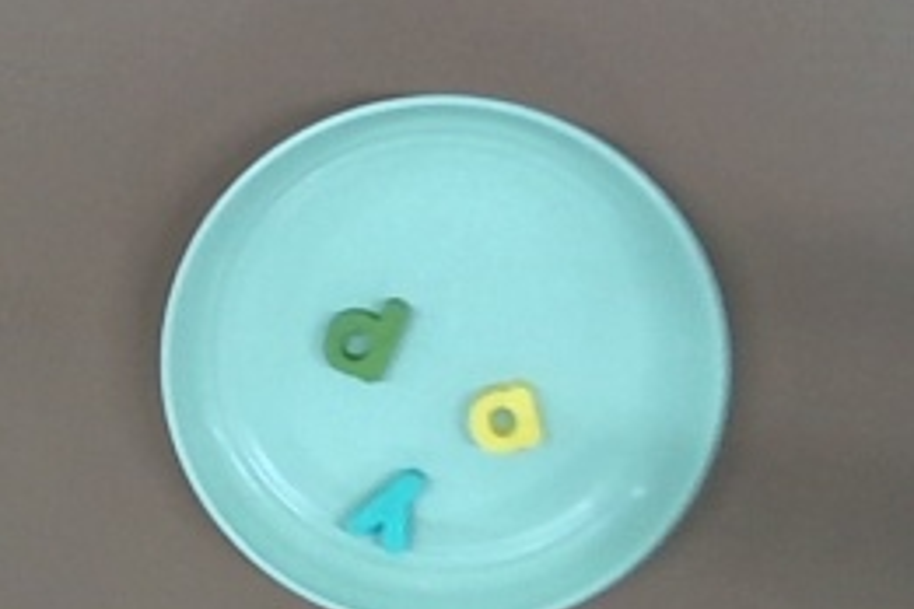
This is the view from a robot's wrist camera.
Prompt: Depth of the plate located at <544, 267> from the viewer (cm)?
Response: Approximately 49 centimetres.

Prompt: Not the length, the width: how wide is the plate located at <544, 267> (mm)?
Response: Approximately 199 millimetres.

